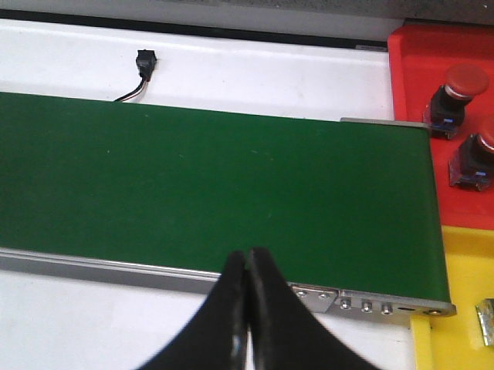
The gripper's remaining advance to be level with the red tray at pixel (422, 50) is 374 mm.
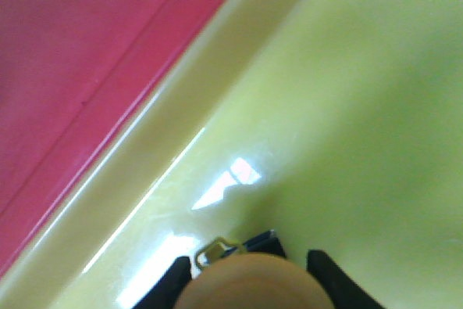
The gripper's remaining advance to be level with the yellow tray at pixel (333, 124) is 49 mm.
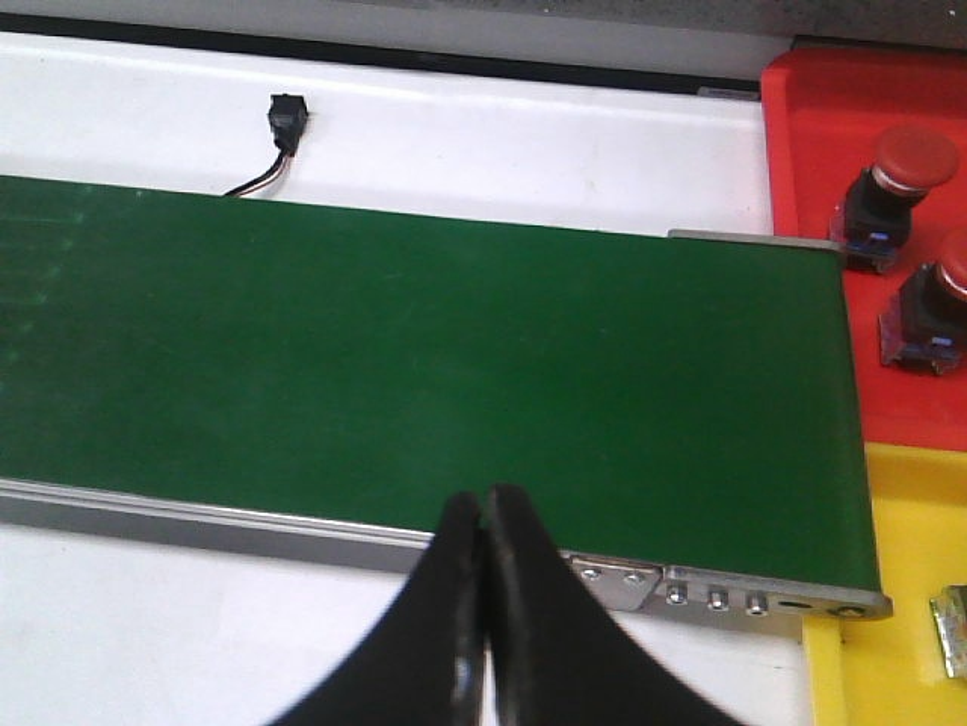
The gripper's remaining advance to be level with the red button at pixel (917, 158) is 250 mm.
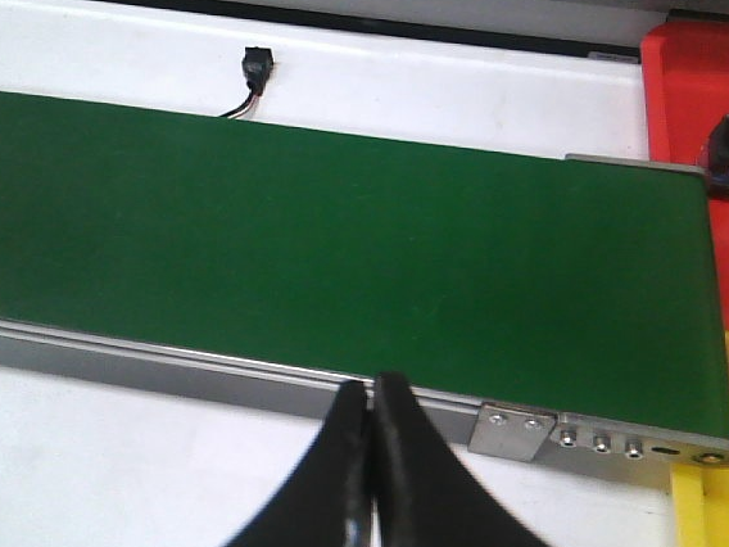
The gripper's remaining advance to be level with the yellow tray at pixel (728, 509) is 153 mm.
